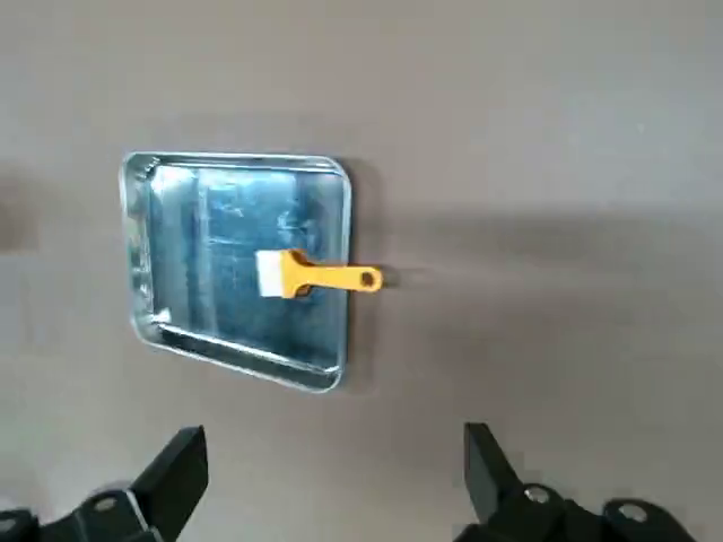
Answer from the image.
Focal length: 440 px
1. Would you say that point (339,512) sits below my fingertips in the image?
Yes.
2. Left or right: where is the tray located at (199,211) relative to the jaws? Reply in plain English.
For alignment with the tray located at (199,211), the direction of travel is left.
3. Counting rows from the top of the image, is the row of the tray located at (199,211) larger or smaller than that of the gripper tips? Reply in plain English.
The row number is smaller for the tray located at (199,211).
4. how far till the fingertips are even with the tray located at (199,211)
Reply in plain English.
The tray located at (199,211) lies ahead of the gripper tips, along the gripper axis, by 293 mm.
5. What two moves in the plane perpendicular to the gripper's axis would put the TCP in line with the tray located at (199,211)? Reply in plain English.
To center the tray located at (199,211) on the tool axis, the gripper moves 157 mm left and 83 mm up.
